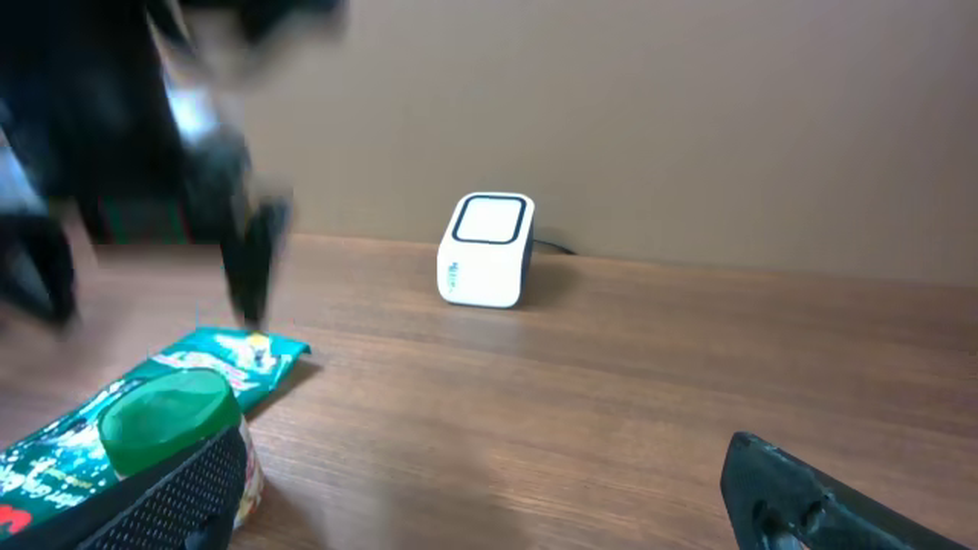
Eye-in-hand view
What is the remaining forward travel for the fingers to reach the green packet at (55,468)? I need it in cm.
17
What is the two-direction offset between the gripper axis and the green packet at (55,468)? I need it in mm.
left: 282 / down: 179
